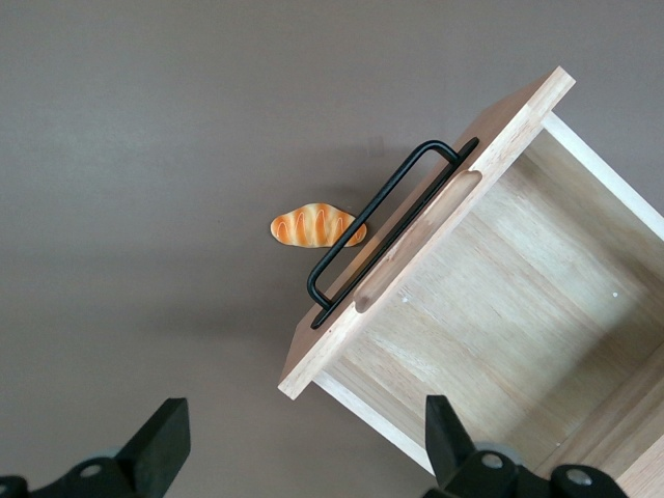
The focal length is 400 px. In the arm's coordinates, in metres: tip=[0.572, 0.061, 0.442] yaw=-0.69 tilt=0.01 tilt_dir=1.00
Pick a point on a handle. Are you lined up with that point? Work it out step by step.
Handle: at (328, 305)
Where the gripper would land: (325, 245)
Offset right in the image: about 0.008 m
Offset up in the image: about -0.014 m
Image right, in the arm's axes = (cos(yaw), sin(yaw)) = (cos(-0.69), sin(-0.69)) = (0.771, -0.637)
Image up, in the arm's axes = (-sin(yaw), cos(yaw)) = (0.637, 0.771)
Move = offset right * image right + offset up * image up = 0.008 * (0.771, -0.637) + (-0.014) * (0.637, 0.771) = (-0.003, -0.016) m
Target = tip + move = (0.572, 0.061) + (-0.003, -0.016) = (0.569, 0.045) m
Length of the move = sqrt((-0.003)^2 + (-0.016)^2) = 0.016 m
Lined up (within 0.02 m)? 0.016 < 0.02, so yes
